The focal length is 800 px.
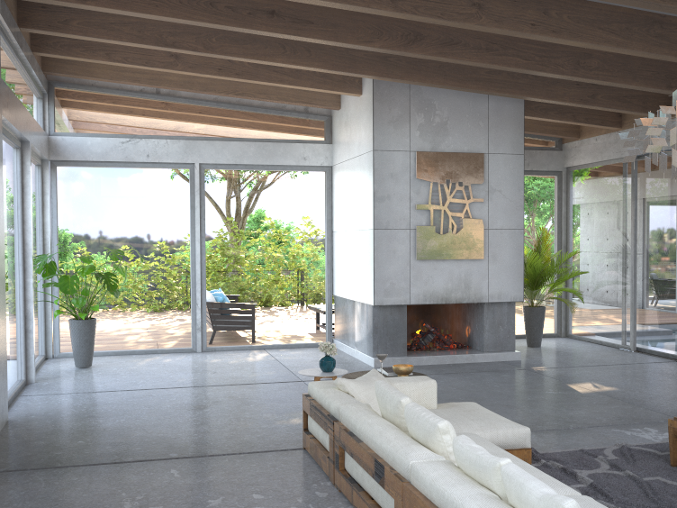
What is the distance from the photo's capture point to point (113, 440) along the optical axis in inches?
249

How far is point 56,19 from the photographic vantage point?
8336mm

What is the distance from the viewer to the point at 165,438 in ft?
20.9

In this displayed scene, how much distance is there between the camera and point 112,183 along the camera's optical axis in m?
11.1

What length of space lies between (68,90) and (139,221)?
1.98m

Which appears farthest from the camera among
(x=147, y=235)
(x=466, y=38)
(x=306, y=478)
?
(x=147, y=235)

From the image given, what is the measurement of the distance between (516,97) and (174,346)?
18.9ft

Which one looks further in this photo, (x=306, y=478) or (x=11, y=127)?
(x=11, y=127)

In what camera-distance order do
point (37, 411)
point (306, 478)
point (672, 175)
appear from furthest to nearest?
point (37, 411)
point (306, 478)
point (672, 175)

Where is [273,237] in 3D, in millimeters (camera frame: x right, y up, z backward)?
(-952, 242, -11701)

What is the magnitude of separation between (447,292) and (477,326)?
81cm

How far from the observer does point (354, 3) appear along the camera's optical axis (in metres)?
6.69

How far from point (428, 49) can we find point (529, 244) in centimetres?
546

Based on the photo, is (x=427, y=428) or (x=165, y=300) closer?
(x=427, y=428)

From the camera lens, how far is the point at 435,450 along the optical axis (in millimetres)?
3972

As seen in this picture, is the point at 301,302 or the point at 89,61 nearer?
the point at 89,61

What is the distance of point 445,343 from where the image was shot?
1066 cm

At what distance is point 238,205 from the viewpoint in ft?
38.0

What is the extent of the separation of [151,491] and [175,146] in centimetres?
704

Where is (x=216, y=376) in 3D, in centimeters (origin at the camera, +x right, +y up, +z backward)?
(-141, -143, -928)

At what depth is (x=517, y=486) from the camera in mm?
3028

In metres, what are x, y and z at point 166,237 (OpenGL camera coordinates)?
(-2.43, 0.23, -11.33)

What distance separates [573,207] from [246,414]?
24.3 ft
